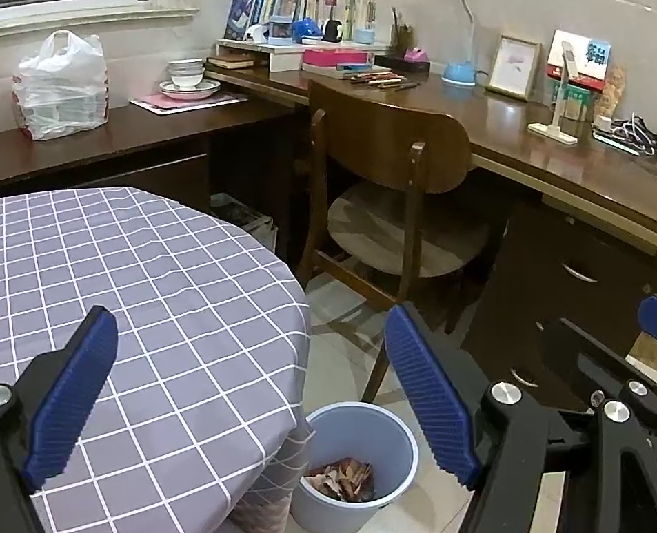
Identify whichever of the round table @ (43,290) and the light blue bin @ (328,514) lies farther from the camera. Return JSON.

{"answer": "light blue bin"}

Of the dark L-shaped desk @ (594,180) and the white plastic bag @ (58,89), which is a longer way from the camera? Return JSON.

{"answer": "white plastic bag"}

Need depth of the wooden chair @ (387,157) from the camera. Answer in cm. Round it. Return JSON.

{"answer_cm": 86}

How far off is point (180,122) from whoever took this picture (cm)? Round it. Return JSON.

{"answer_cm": 107}

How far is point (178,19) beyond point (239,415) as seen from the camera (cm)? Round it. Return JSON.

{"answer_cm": 89}

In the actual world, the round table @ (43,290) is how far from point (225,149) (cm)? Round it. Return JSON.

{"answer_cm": 126}

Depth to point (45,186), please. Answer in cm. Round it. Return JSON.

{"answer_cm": 77}

